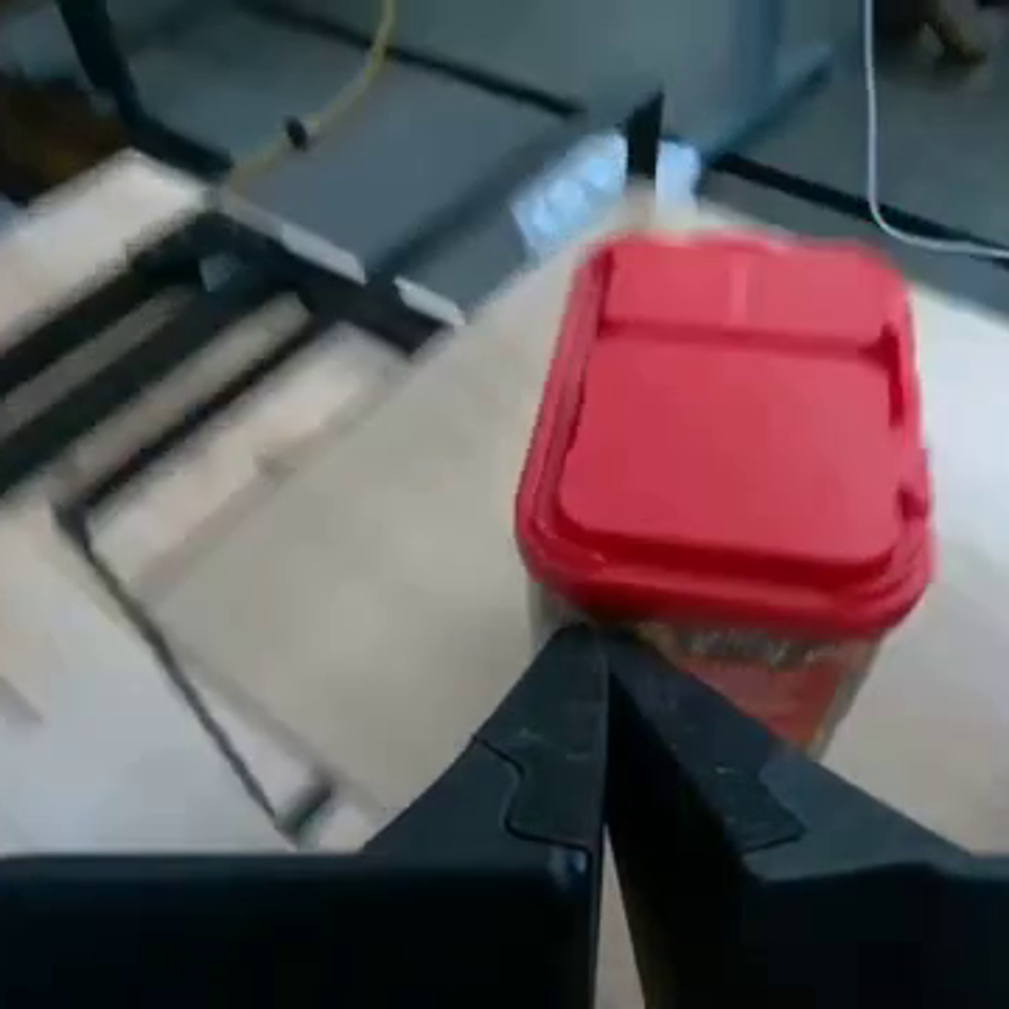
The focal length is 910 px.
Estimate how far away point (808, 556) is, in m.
0.100
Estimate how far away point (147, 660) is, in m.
0.356
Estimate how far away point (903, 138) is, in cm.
196.2
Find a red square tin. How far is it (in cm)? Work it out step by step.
Location: (724, 463)
Edges: (536, 422), (932, 526)
Span in pixels = √((932 − 536)² + (526 − 422)²) = 409 px
True span ≈ 5.0 cm
Depth = focal length × true span / span in pixels = 910 × 5.0 / 409 = 11.1 cm
